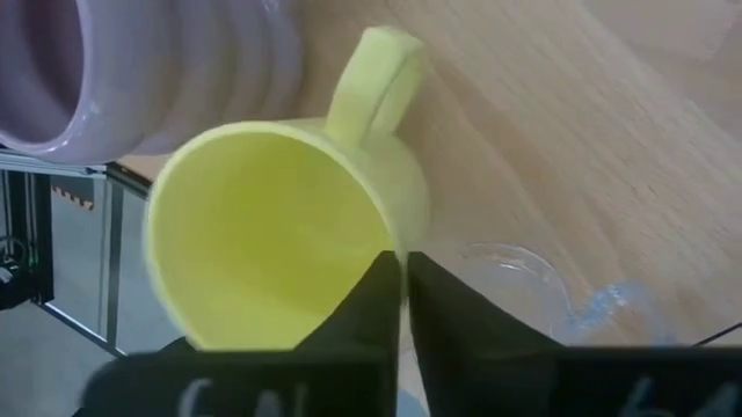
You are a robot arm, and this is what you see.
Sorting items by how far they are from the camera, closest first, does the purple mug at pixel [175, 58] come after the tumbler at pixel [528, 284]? no
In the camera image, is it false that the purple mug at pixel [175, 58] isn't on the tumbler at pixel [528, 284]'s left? yes
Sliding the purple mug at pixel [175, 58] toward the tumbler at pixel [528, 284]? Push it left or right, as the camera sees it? right
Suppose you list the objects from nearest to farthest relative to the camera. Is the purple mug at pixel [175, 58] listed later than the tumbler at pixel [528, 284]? no
